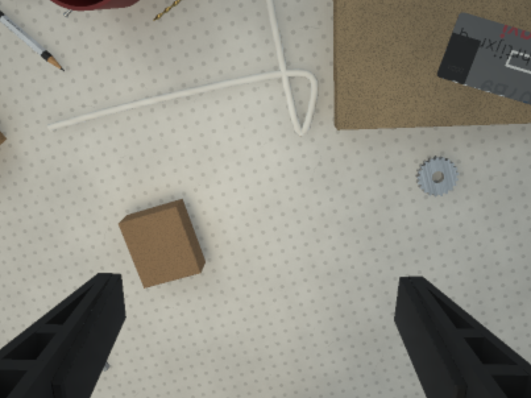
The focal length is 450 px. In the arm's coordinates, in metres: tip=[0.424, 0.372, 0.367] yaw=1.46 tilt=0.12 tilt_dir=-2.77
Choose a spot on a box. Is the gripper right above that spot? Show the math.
Box: pixel (162, 244)
Spot straight below the gripper: (280, 130)
Gap right in the image: about -0.111 m
Gap up in the image: about -0.109 m
Image right, in the arm's axes = (cos(yaw), sin(yaw)) = (cos(1.46), sin(1.46)) = (0.111, 0.994)
Image up, in the arm's axes = (-sin(yaw), cos(yaw)) = (-0.994, 0.111)
Move = gap right * image right + gap up * image up = -0.111 * (0.111, 0.994) + (-0.109) * (-0.994, 0.111) = (0.096, -0.122) m
New position = tip + move = (0.424, 0.372) + (0.096, -0.122) = (0.520, 0.250) m
Distance to move = sqrt(0.096^2 + (-0.122)^2) = 0.155 m
Lined up (within 0.02 m)? 0.155 >= 0.02, so no
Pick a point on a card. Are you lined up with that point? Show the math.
Card: pixel (497, 58)
Spot straight below the gripper: (280, 130)
Gap right in the image: about 0.177 m
Gap up in the image: about 0.069 m
Image right, in the arm's axes = (cos(yaw), sin(yaw)) = (cos(1.46), sin(1.46)) = (0.111, 0.994)
Image up, in the arm's axes = (-sin(yaw), cos(yaw)) = (-0.994, 0.111)
Move = gap right * image right + gap up * image up = 0.177 * (0.111, 0.994) + 0.069 * (-0.994, 0.111) = (-0.049, 0.184) m
New position = tip + move = (0.424, 0.372) + (-0.049, 0.184) = (0.375, 0.556) m
Distance to move = sqrt((-0.049)^2 + 0.184^2) = 0.190 m
Lined up (within 0.02 m)? 0.190 >= 0.02, so no
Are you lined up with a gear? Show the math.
Gear: pixel (442, 182)
Spot straight below the gripper: (280, 130)
Gap right in the image: about 0.153 m
Gap up in the image: about -0.044 m
Image right, in the arm's axes = (cos(yaw), sin(yaw)) = (cos(1.46), sin(1.46)) = (0.111, 0.994)
Image up, in the arm's axes = (-sin(yaw), cos(yaw)) = (-0.994, 0.111)
Move = gap right * image right + gap up * image up = 0.153 * (0.111, 0.994) + (-0.044) * (-0.994, 0.111) = (0.061, 0.147) m
New position = tip + move = (0.424, 0.372) + (0.061, 0.147) = (0.485, 0.519) m
Distance to move = sqrt(0.061^2 + 0.147^2) = 0.159 m
Lined up (within 0.02 m)? 0.159 >= 0.02, so no
